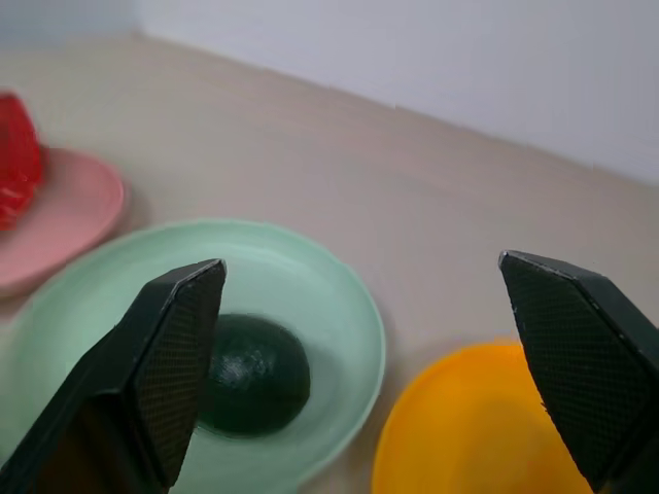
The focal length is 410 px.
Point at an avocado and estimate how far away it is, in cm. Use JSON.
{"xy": [251, 375], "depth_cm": 17.1}
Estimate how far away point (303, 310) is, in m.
0.250
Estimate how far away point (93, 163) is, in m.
0.330
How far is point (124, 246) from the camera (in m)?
0.257
